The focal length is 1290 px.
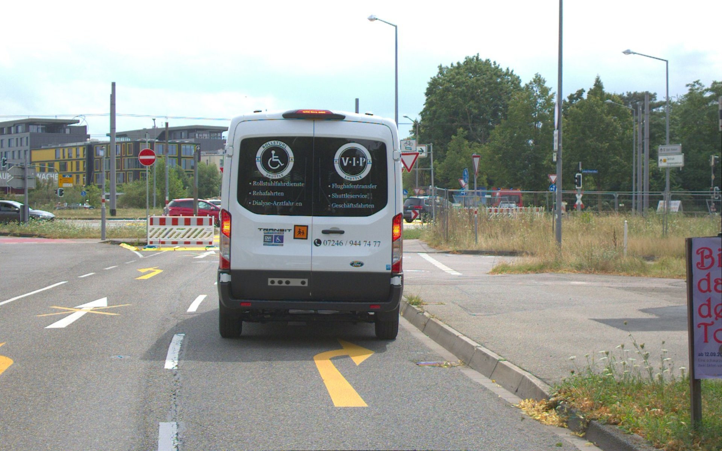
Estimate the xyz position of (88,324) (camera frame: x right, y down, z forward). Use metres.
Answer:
(-3.33, 1.27, 15.85)

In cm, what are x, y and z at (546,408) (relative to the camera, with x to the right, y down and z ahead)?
(139, 138, 955)

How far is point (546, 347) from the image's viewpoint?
1274cm

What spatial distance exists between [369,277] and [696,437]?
573cm

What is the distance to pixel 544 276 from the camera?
23.7 metres

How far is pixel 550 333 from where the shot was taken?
1387 centimetres

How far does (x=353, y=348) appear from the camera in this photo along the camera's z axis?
13.6 m

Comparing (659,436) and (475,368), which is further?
(475,368)

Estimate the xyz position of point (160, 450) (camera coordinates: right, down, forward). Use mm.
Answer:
(-1237, 1426, 8060)

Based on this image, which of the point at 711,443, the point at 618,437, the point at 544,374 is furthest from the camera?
the point at 544,374

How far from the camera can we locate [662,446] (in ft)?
24.9

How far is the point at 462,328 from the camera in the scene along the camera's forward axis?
14.4 m

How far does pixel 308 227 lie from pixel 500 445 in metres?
5.01

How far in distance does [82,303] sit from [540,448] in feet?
38.4

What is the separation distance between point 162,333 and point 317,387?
438 centimetres

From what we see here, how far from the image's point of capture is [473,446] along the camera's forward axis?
8.34m

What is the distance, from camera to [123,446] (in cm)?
816

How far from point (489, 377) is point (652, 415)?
3347 millimetres

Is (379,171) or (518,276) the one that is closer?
(379,171)

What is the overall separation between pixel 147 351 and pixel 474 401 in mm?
4307

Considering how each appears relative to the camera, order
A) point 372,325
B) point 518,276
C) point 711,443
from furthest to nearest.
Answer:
1. point 518,276
2. point 372,325
3. point 711,443

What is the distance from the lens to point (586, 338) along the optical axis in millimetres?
13360

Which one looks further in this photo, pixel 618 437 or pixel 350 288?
pixel 350 288
